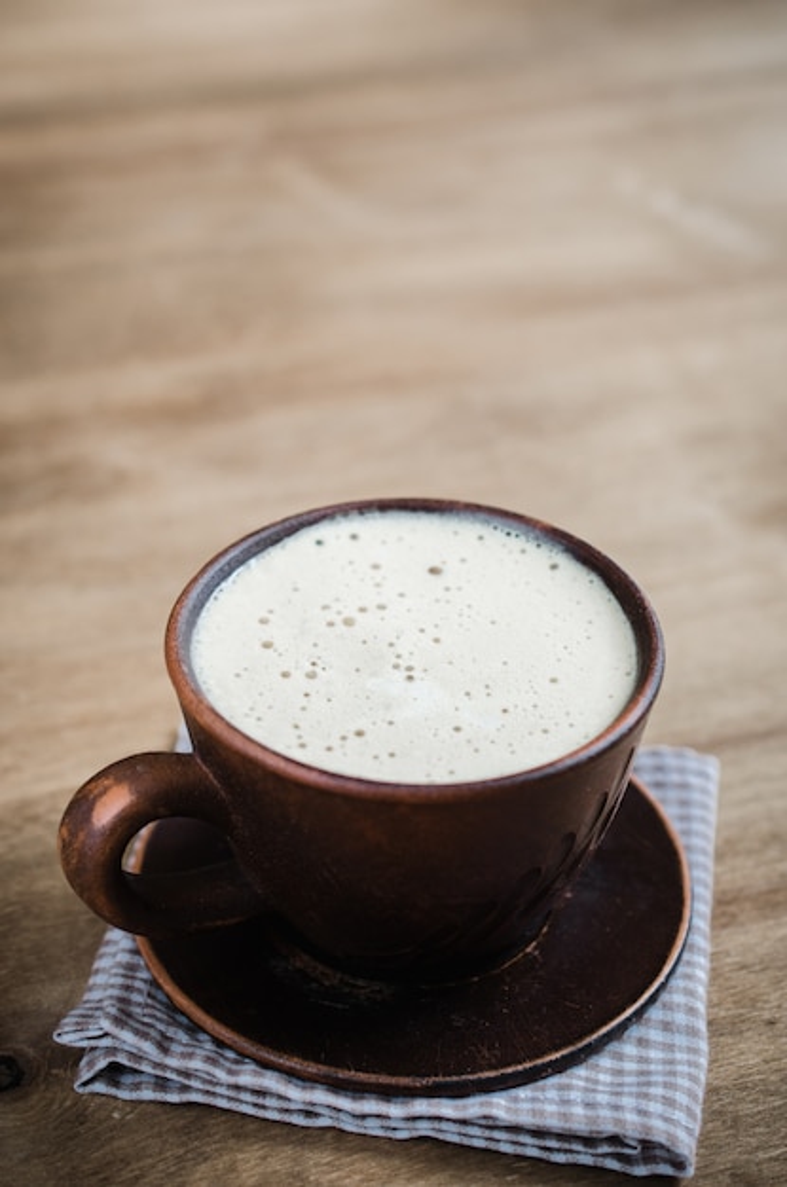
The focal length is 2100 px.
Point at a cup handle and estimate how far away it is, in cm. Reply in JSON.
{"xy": [120, 825], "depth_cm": 44.8}
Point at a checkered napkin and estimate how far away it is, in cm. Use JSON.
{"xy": [528, 1117], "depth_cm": 44.2}
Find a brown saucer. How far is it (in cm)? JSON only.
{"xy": [442, 1019], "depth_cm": 46.1}
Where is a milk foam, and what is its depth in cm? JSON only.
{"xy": [416, 647], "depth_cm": 48.2}
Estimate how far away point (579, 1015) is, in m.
0.462
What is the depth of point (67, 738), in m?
0.572
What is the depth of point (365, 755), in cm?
44.8
